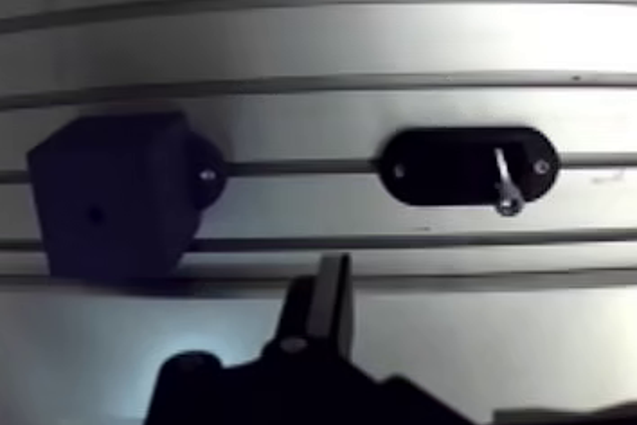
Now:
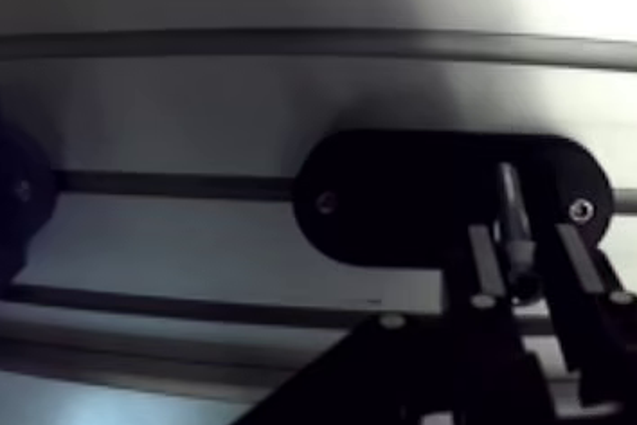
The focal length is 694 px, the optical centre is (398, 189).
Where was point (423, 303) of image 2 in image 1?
[455, 227]
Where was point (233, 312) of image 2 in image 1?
[338, 243]
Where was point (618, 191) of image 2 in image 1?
[562, 154]
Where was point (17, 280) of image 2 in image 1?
[196, 236]
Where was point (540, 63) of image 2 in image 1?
[515, 86]
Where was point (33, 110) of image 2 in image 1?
[211, 127]
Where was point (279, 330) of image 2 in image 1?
[368, 252]
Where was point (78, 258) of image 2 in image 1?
[238, 217]
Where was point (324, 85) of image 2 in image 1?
[394, 105]
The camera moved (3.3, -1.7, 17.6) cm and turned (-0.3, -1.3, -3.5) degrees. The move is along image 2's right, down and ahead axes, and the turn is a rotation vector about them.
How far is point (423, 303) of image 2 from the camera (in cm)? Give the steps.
Match in image 1: (455, 227)
Lens distortion: small
With the camera's turn undone = (455, 227) rotated by (0.3, 1.3, 3.5) degrees = (469, 227)
Parallax in y = 227 - 303 = -76 px
Pixels from centre = 227 - 189 = 38 px
Depth = (focal length * move down - pixels from centre * move ahead) / parallax = (694 * (-1.7) - 38 * 17.6) / (-76) = (-1179.8 - 668.8) / (-76) = -1848.6 / (-76) = 24.3 cm
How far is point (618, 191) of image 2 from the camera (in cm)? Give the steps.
Match in image 1: (562, 154)
Lens distortion: too large to triangulate
Depth by eye ≈ 23.1 cm
